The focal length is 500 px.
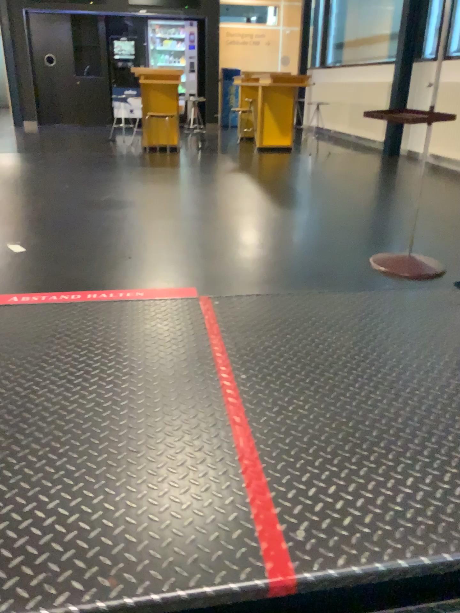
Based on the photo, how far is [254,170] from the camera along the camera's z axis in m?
4.84

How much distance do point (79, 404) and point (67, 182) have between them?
3287mm

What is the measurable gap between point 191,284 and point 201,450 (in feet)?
3.43

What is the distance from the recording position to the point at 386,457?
1173 millimetres

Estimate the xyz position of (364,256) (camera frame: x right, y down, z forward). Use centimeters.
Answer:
(69, -22, 256)

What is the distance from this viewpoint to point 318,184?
427 cm

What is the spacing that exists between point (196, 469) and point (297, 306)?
0.98m

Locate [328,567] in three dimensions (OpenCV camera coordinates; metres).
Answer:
(0.18, 0.48, 0.91)

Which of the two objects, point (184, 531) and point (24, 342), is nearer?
point (184, 531)

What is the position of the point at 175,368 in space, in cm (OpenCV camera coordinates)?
(-16, 21, 152)

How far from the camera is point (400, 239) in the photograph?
2803 mm

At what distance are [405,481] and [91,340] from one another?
1.06 m

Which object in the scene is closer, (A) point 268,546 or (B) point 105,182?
(A) point 268,546

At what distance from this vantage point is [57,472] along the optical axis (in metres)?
1.11

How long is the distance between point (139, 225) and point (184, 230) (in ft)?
0.97

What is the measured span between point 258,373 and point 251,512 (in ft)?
1.76

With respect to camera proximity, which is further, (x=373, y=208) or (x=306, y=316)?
(x=373, y=208)

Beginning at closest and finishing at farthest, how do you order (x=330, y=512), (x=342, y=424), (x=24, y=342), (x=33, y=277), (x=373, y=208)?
(x=330, y=512), (x=342, y=424), (x=24, y=342), (x=33, y=277), (x=373, y=208)

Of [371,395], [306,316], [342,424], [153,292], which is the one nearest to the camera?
[342,424]

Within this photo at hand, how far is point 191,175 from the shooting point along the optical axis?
457 centimetres

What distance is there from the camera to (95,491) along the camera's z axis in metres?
1.06

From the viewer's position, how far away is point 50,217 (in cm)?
317

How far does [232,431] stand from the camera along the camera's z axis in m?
1.26
